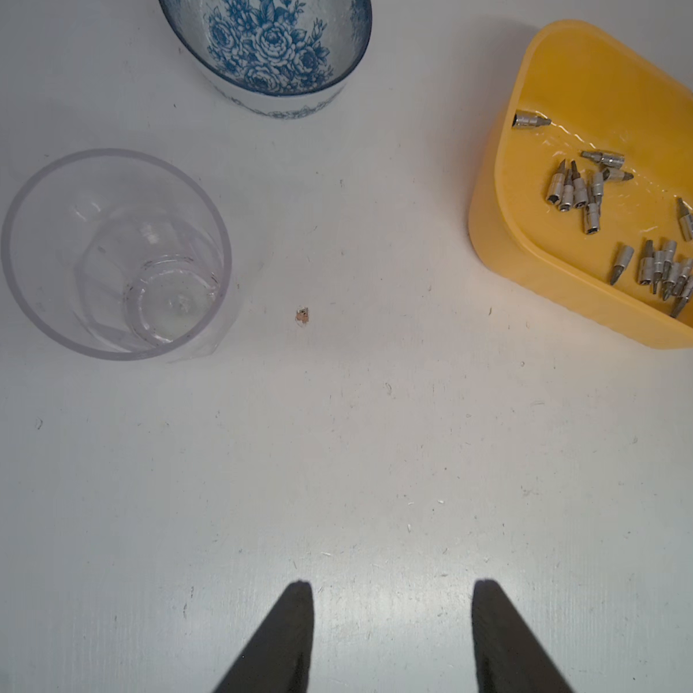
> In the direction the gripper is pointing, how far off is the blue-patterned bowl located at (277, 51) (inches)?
Approximately 10.3 inches.
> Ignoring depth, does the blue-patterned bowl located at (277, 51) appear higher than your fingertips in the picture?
Yes.
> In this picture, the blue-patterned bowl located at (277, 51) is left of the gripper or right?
Pretty sure it's left.
